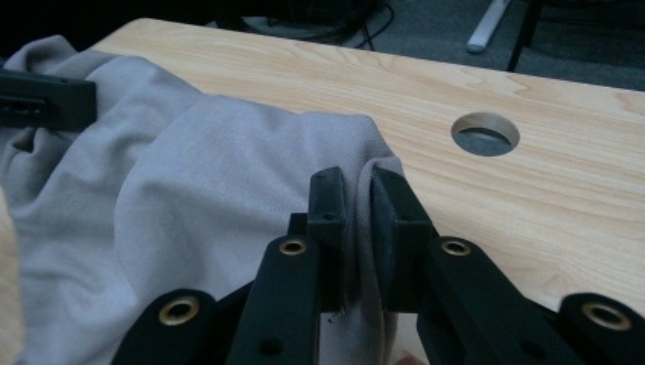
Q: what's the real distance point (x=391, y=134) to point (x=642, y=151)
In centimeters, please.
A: 17 centimeters
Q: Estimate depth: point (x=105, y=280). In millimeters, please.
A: 175 millimeters
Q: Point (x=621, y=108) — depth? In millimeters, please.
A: 250 millimeters
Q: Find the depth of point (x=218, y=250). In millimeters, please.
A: 127 millimeters
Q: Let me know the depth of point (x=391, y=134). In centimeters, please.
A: 27 centimeters
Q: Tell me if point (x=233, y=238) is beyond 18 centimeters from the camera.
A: No
